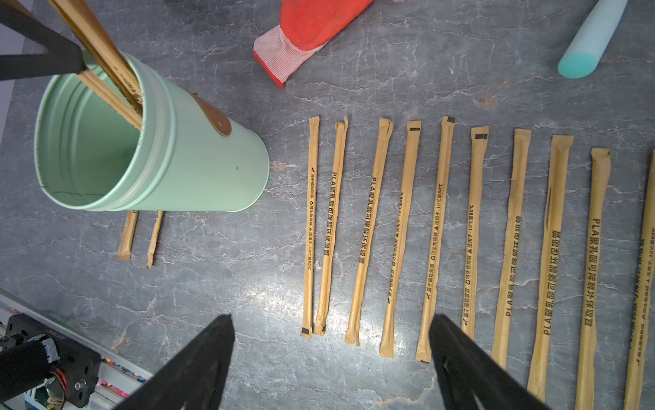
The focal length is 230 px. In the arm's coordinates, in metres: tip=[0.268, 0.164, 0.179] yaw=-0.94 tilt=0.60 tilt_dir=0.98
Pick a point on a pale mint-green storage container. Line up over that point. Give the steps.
Pale mint-green storage container: pixel (176, 167)
Where the gripper would land: (363, 265)
Error right in the picture ≈ -0.124 m
Error up in the picture ≈ 0.077 m
Picture right, in the arm's axes = (cos(yaw), sin(yaw)) = (cos(-0.94), sin(-0.94)) = (0.590, -0.808)
Picture up, in the arm's axes = (-sin(yaw), cos(yaw)) = (0.808, 0.590)
Move = error right × picture right + error up × picture up = -0.124 × (0.590, -0.808) + 0.077 × (0.808, 0.590) = (-0.011, 0.146) m
Target = tip + move = (0.268, 0.164) + (-0.011, 0.146) = (0.257, 0.310) m
Distance to move = √((-0.011)² + 0.146²) = 0.146 m
Lined up to begin with (within 0.02 m)? 0.146 ≥ 0.02, so no
